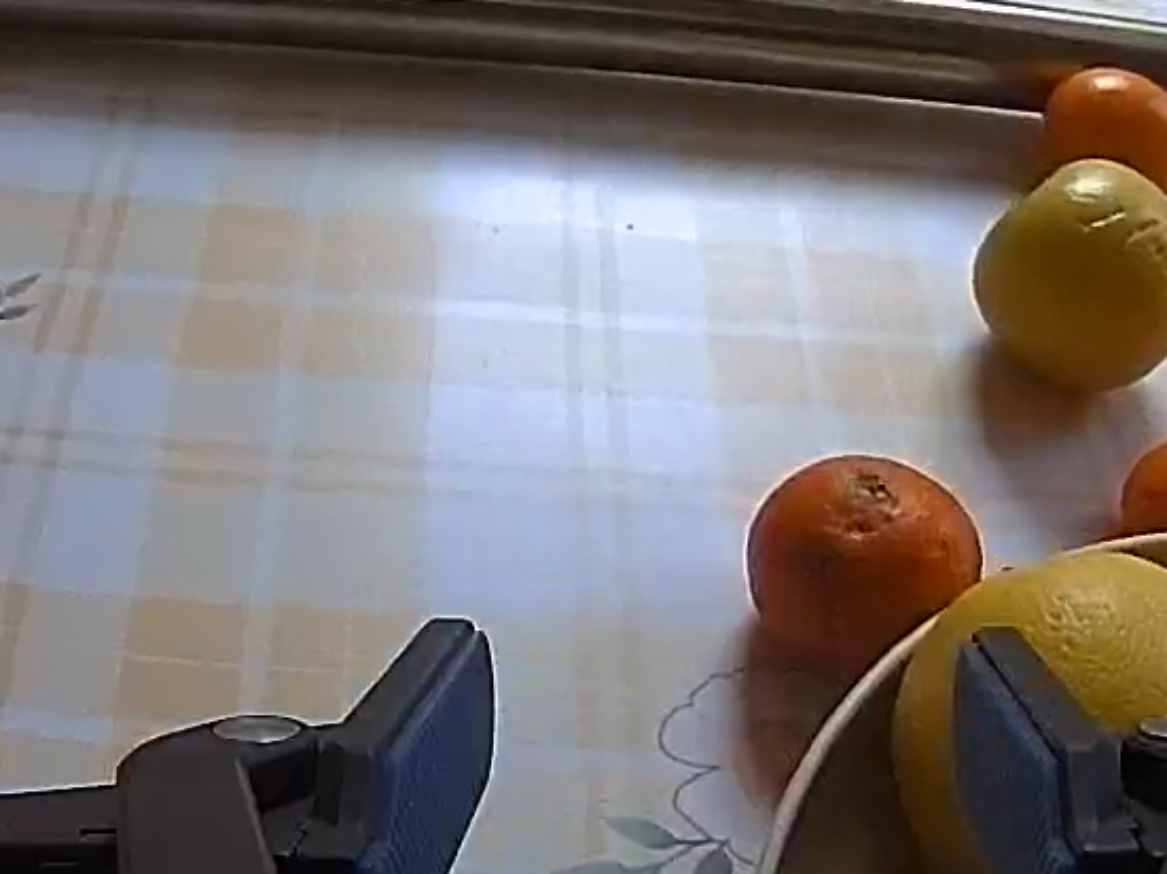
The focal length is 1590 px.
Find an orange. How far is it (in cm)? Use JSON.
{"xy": [854, 549], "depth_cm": 24.9}
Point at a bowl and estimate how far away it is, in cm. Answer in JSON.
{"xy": [844, 834], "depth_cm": 21.8}
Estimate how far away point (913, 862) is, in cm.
22.0
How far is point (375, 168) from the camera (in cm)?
34.5
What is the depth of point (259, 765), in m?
0.097
